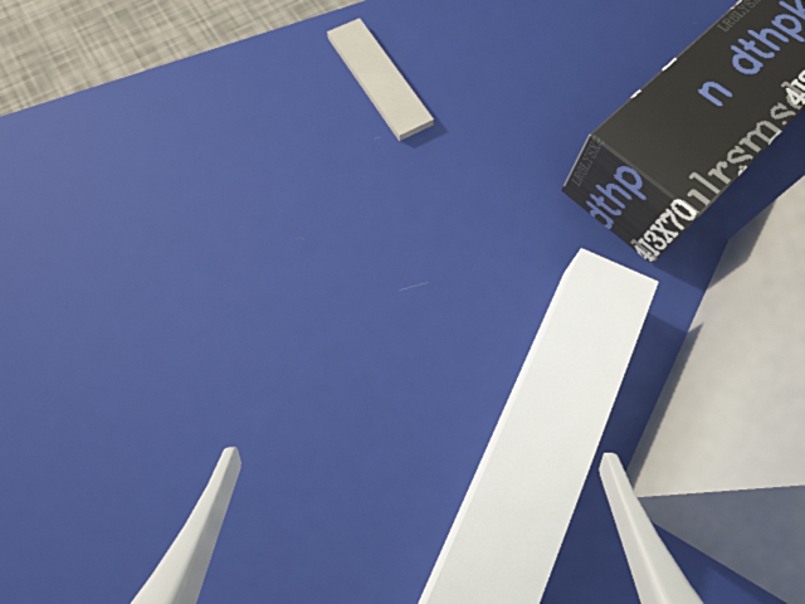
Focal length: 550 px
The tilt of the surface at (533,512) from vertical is 90 degrees.
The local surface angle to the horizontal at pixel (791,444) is 90 degrees.
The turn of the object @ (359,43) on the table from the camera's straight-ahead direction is 31 degrees.
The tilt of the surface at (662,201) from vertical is 0 degrees.
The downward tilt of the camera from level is 69 degrees.
